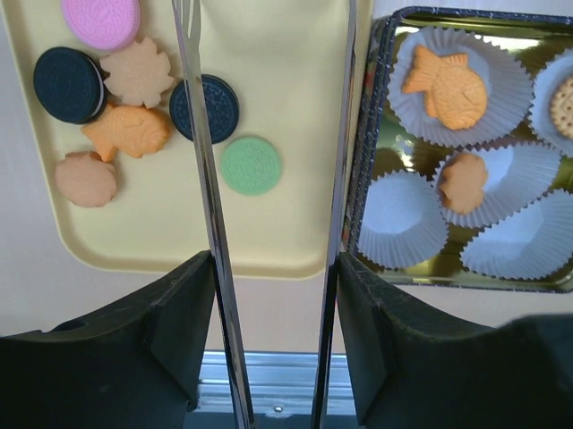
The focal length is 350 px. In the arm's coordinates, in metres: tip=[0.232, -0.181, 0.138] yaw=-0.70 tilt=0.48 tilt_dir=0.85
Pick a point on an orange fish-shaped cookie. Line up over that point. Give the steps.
Orange fish-shaped cookie: pixel (454, 91)
Going straight down, the gripper lands at: (278, 177)
Offset right in the image ≈ 0.112 m
Offset up in the image ≈ 0.061 m
Image right, in the arm's axes = (cos(yaw), sin(yaw)) = (cos(-0.70), sin(-0.70)) = (0.765, -0.644)
Image up, in the arm's axes = (-sin(yaw), cos(yaw)) = (0.644, 0.765)
Move = offset right × image right + offset up × image up = 0.112 × (0.765, -0.644) + 0.061 × (0.644, 0.765) = (0.125, -0.025) m
New position = tip + move = (0.232, -0.181) + (0.125, -0.025) = (0.357, -0.206) m
Distance to move = √(0.125² + (-0.025)²) = 0.127 m
Lined up before moving (within 0.02 m)? 0.127 ≥ 0.02, so no
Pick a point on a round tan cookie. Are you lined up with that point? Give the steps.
Round tan cookie: pixel (86, 180)
Going straight down, the gripper lands at: (278, 177)
Offset right in the image ≈ -0.139 m
Offset up in the image ≈ 0.002 m
Image right, in the arm's axes = (cos(yaw), sin(yaw)) = (cos(-0.70), sin(-0.70)) = (0.765, -0.644)
Image up, in the arm's axes = (-sin(yaw), cos(yaw)) = (0.644, 0.765)
Move = offset right × image right + offset up × image up = -0.139 × (0.765, -0.644) + 0.002 × (0.644, 0.765) = (-0.105, 0.091) m
New position = tip + move = (0.232, -0.181) + (-0.105, 0.091) = (0.127, -0.090) m
Distance to move = √((-0.105)² + 0.091²) = 0.139 m
Lined up (within 0.02 m)? 0.139 ≥ 0.02, so no
